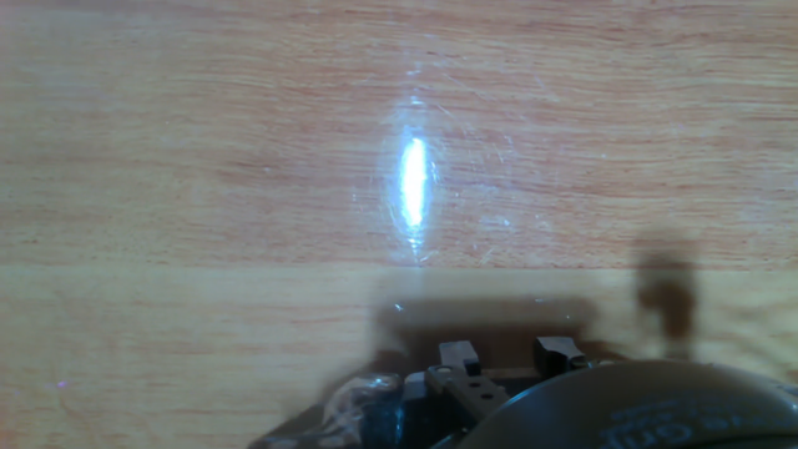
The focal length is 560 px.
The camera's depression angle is 88 deg.
